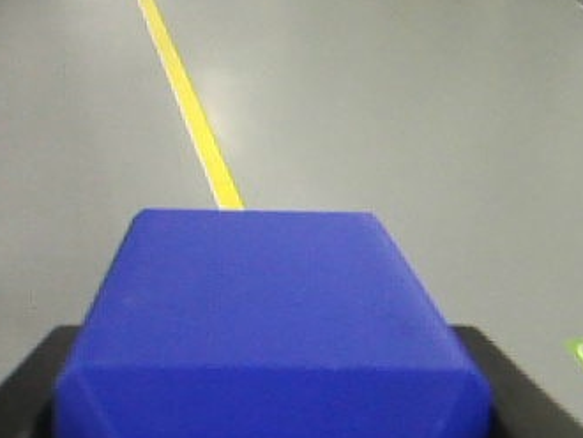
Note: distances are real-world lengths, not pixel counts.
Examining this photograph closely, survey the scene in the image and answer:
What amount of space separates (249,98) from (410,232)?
70.8cm

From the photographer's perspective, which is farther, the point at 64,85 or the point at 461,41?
the point at 461,41

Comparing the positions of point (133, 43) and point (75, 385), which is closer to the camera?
point (75, 385)

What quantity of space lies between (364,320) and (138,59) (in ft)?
8.244

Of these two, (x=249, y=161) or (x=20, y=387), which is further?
(x=249, y=161)

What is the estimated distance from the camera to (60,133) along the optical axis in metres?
2.160

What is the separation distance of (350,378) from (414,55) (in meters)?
2.556

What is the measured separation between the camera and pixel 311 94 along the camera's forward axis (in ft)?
7.725

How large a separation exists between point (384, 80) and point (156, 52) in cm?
68.5

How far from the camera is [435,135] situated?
2175 mm

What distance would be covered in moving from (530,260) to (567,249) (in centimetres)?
9.0

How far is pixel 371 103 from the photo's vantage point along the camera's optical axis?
2.319m

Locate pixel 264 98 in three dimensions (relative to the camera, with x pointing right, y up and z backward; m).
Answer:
(-0.073, 0.327, -2.331)

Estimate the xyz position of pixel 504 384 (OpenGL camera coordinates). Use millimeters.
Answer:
(25, -19, -104)

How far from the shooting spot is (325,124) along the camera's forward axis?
221.2 cm

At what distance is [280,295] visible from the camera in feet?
0.358

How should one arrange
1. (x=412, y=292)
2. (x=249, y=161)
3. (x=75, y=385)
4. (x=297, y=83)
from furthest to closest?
(x=297, y=83) > (x=249, y=161) > (x=412, y=292) > (x=75, y=385)

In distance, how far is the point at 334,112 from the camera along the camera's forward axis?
2268mm

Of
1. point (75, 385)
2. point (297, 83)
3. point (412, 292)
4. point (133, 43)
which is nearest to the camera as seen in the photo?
point (75, 385)

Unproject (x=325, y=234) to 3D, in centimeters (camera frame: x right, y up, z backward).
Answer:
(0.5, -0.2, -13.3)

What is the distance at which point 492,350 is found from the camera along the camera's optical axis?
4.74 inches

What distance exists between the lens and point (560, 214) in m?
1.899
